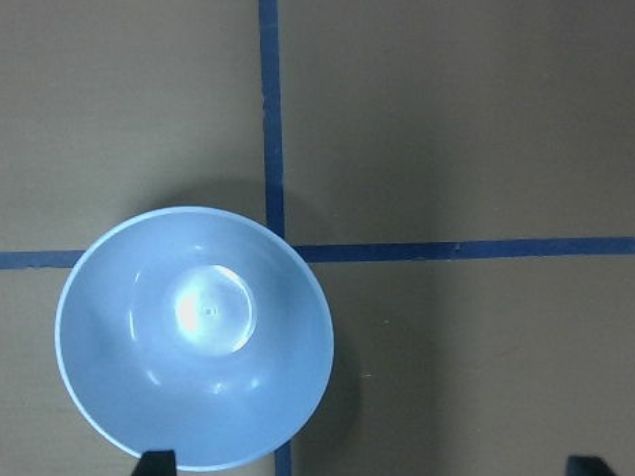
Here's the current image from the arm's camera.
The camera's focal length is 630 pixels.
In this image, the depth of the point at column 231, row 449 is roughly 331 mm.
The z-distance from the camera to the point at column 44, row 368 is 370 mm.
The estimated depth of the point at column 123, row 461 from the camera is 383 mm.
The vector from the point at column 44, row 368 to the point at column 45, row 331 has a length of 23 mm.
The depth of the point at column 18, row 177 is 349 mm.
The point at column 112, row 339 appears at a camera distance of 344 mm.
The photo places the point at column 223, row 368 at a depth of 366 mm.
